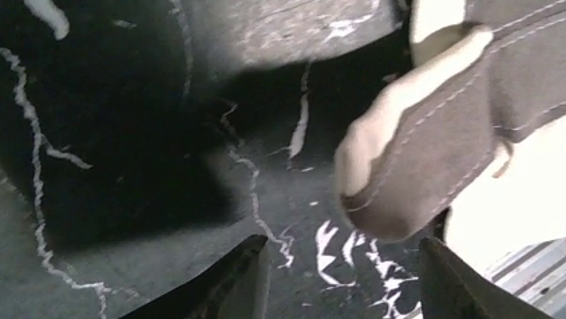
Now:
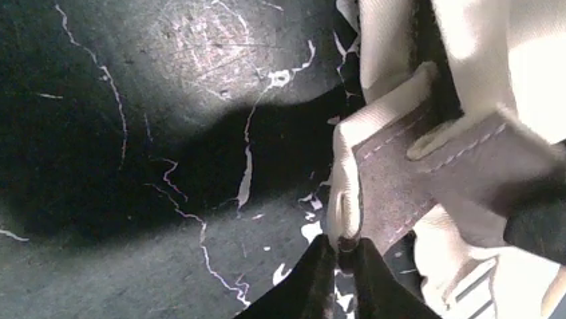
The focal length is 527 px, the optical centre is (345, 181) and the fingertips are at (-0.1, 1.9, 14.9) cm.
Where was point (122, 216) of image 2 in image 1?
[179, 154]
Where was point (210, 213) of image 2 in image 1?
[263, 160]
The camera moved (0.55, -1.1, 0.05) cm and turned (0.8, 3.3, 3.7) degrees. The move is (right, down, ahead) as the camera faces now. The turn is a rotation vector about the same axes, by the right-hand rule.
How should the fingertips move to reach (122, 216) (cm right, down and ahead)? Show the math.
In image 1: (179, 154)
Lens distortion: small
With the camera's turn undone = (179, 154) rotated by (-0.8, -3.3, -3.7) degrees = (144, 173)
Parallax in y = 173 − 216 = -43 px
Pixels from centre = 173 − 181 = -8 px
Depth = (focal length × move down − pixels from centre × move ahead) / parallax = (527 × (-1.1) − (-8) × 0.05) / (-43) = (-579.7 − (-0.4)) / (-43) = -579.3 / (-43) = 13.5 cm
Right of the camera = (x − centre x) × depth / focal length = (122 − 345) × 13.5 / 527 = -5.7 cm
Down from the camera = (y − centre y) × depth / focal length = (216 − 181) × 13.5 / 527 = 0.9 cm
From the fingertips = (right, down, depth) − fingertips = (-5.7, 0.9, 13.5) − (-0.1, 1.9, 14.9) = (-5.6, -1.0, -1.4) cm
Between the fingers? no
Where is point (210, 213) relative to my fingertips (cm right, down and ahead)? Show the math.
In image 1: (263, 160)
Lens distortion: small
With the camera's turn undone = (263, 160) rotated by (-0.8, -3.3, -3.7) degrees = (231, 174)
Parallax in y = 174 − 213 = -39 px
Pixels from centre = 174 − 181 = -7 px
Depth = (focal length × move down − pixels from centre × move ahead) / parallax = (527 × (-1.1) − (-7) × 0.05) / (-39) = (-579.7 − (-0.35)) / (-39) = -579.35 / (-39) = 14.9 cm
Right of the camera = (x − centre x) × depth / focal length = (210 − 345) × 14.9 / 527 = -3.8 cm
Down from the camera = (y − centre y) × depth / focal length = (213 − 181) × 14.9 / 527 = 0.9 cm
From the fingertips = (right, down, depth) − fingertips = (-3.8, 0.9, 14.9) − (-0.1, 1.9, 14.9) = (-3.7, -1.0, 0.0) cm
Between the fingers? maybe
